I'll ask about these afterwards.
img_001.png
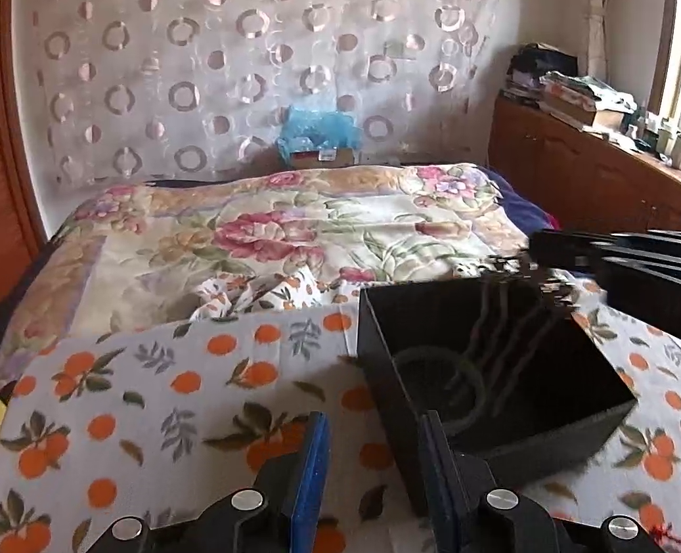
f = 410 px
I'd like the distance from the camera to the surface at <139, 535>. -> 0.06m
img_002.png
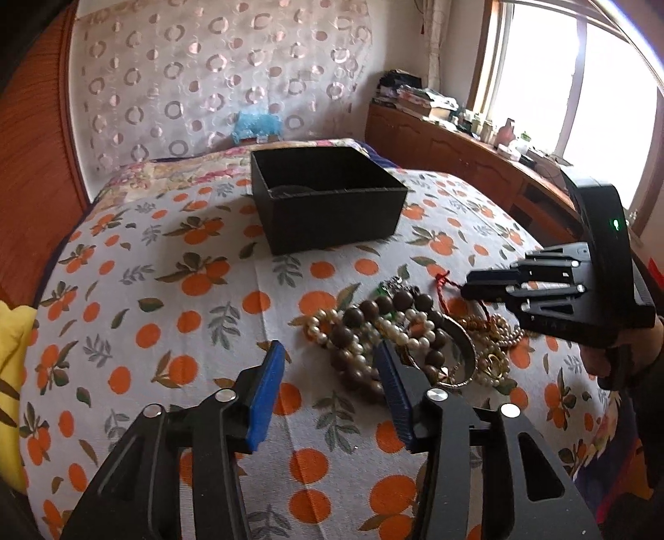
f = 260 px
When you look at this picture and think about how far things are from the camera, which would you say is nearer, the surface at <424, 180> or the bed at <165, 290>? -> the bed at <165, 290>
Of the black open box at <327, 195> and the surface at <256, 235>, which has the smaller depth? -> the black open box at <327, 195>
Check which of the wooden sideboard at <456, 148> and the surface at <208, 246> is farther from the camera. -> the wooden sideboard at <456, 148>
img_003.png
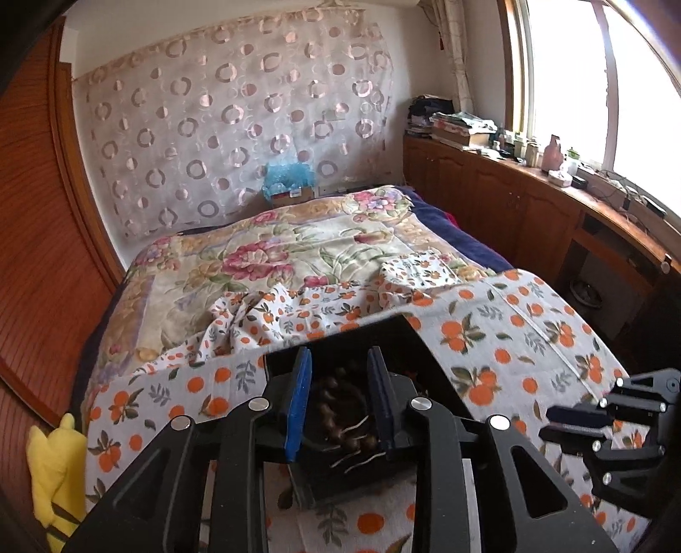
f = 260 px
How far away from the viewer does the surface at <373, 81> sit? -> 1.48m
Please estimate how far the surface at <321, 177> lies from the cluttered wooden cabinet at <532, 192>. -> 1.45m
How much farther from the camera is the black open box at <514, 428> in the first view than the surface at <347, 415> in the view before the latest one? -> 0.09m
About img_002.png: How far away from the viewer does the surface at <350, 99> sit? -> 1.74m
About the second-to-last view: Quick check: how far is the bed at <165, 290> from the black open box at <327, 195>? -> 0.15m
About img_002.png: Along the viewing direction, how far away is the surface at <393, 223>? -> 0.24m
